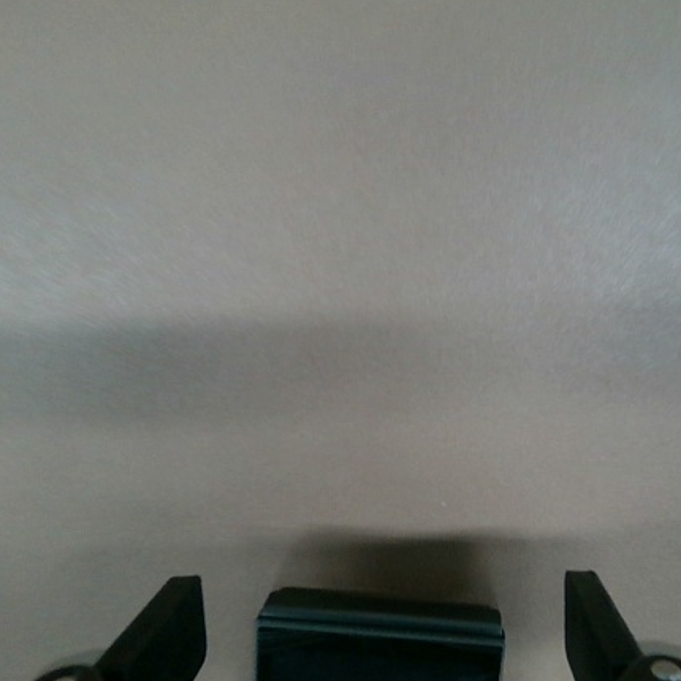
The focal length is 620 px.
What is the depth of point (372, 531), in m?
0.185
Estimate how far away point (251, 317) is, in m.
0.179
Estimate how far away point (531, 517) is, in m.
0.184
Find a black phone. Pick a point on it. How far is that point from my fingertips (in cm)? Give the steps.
Where the fingertips would meet: pixel (384, 585), depth ≈ 16.4 cm
Black phone: pixel (377, 667), depth ≈ 17.2 cm
Forward = object depth - fingertip depth = 17.2 - 16.4 = 0.8 cm
Right of the fingertips ≈ -0.3 cm
Down from the fingertips ≈ 2.6 cm
Straight-line distance = √(forward² + right² + down²) = √(0.8² + (-0.3)² + 2.6²) = 2.7 cm
